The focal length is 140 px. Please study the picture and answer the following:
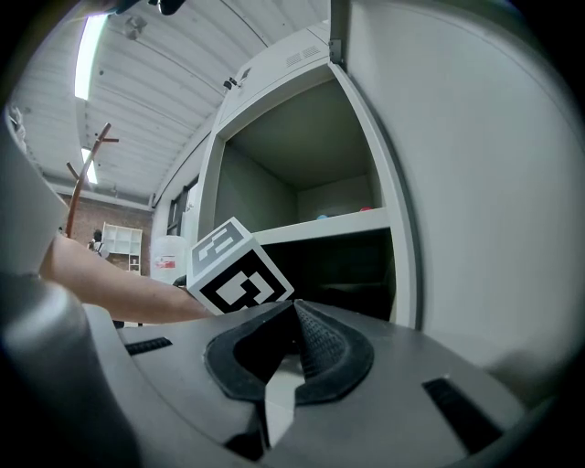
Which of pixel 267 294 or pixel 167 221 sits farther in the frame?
pixel 167 221

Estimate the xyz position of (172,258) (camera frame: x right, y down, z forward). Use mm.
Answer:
(-1015, 217, 922)

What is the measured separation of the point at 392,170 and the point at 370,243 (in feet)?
1.353

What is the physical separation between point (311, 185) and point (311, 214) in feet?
0.391

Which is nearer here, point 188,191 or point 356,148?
point 356,148

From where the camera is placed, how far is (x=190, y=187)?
2374mm

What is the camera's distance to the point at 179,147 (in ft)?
5.476

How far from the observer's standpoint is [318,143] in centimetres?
31.5

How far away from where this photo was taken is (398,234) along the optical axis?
0.228 ft

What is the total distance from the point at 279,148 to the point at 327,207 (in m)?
0.289

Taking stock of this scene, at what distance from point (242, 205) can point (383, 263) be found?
1.300ft

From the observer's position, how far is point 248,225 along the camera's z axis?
325 mm

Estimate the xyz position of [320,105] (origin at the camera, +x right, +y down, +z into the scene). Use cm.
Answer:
(5.0, -24.3, 20.7)

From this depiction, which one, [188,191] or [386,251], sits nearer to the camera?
[386,251]

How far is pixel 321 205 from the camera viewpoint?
0.539 m

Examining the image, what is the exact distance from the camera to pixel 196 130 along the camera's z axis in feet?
4.845

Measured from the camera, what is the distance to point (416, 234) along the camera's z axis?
2.77 inches

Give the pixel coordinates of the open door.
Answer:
(484,201)
